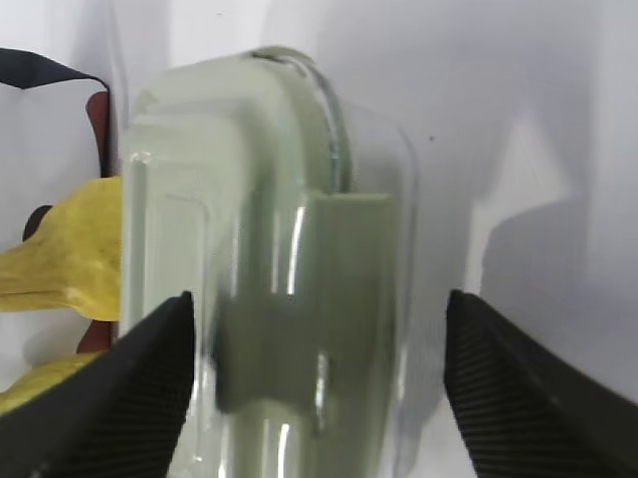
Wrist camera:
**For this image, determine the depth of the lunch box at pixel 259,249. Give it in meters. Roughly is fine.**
0.11

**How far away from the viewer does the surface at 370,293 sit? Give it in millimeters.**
113

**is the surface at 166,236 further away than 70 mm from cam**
yes

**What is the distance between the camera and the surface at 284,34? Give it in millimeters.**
192

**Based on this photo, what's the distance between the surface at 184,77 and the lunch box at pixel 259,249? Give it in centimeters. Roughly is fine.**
6

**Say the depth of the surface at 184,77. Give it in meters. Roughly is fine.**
0.14

